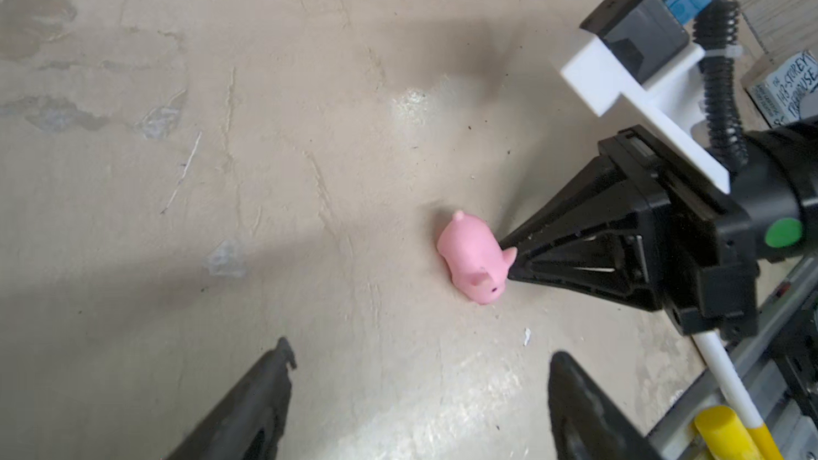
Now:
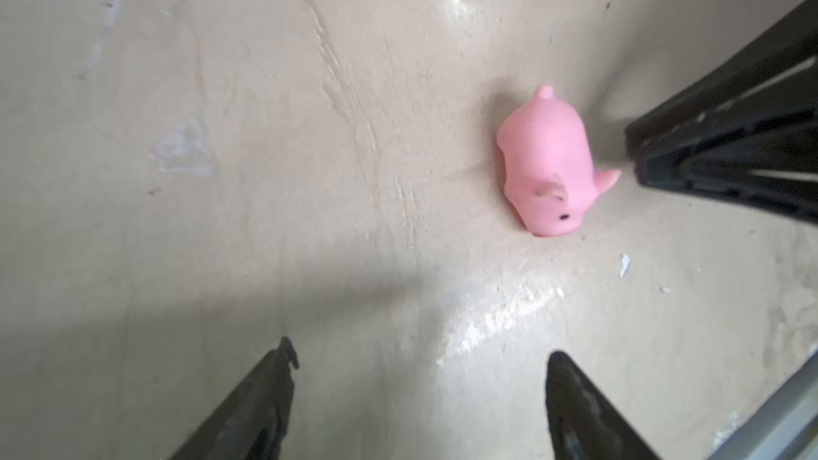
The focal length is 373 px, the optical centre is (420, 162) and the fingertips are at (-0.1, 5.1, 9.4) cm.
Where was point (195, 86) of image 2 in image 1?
[235, 216]
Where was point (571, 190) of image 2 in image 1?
[494, 280]
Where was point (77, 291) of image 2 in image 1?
[148, 361]
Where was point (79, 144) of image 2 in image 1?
[157, 258]
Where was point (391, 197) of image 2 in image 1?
[362, 289]
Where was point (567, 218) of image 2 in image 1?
[490, 300]
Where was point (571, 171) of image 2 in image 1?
[491, 267]
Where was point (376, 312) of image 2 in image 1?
[351, 373]
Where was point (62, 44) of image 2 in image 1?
[152, 191]
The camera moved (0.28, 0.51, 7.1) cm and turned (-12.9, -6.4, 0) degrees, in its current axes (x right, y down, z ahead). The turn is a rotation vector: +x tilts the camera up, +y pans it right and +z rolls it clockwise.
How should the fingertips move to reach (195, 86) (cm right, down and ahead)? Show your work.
In image 1: (235, 216)
Lens distortion: small
With the camera's turn undone = (235, 216) rotated by (12.9, 6.4, 0) degrees = (286, 131)
Shift in x = 286 - 195 = 91 px
Pixels from centre = 286 - 420 = -134 px
Depth = (focal length × move right - pixels from centre × move ahead) / shift = (373 × 0.28 - (-134) × 7.1) / 91 = (104.44 - (-951.4)) / 91 = 1055.84 / 91 = 11.6 cm
Right of the camera ≈ -7.0 cm
Down from the camera ≈ -2.2 cm
Offset = (right, down, depth) - fingertips = (-7.0, -2.2, 11.6) - (-0.1, 5.1, 9.4) = (-6.9, -7.3, 2.2) cm
Would the fingertips close on that exact spot? no
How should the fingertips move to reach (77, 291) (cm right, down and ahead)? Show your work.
In image 1: (148, 361)
Lens distortion: small
With the camera's turn undone = (148, 361) rotated by (12.9, 6.4, 0) degrees = (226, 254)
Shift in x = 226 - 77 = 149 px
Pixels from centre = 226 - 420 = -194 px
Depth = (focal length × move right - pixels from centre × move ahead) / shift = (373 × 0.28 - (-194) × 7.1) / 149 = (104.44 - (-1377.4)) / 149 = 1481.84 / 149 = 9.9 cm
Right of the camera ≈ -9.1 cm
Down from the camera ≈ 3.2 cm
Offset = (right, down, depth) - fingertips = (-9.1, 3.2, 9.9) - (-0.1, 5.1, 9.4) = (-9.0, -1.9, 0.5) cm
Would the fingertips close on that exact spot? no
